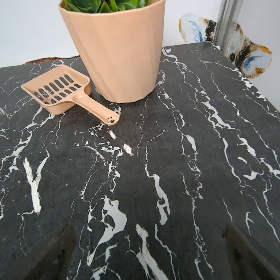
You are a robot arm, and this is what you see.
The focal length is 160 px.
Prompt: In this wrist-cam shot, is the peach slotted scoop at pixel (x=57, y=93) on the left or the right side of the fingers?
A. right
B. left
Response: B

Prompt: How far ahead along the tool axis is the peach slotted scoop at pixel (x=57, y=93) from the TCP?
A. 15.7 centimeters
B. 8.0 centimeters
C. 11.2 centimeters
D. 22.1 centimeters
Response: D

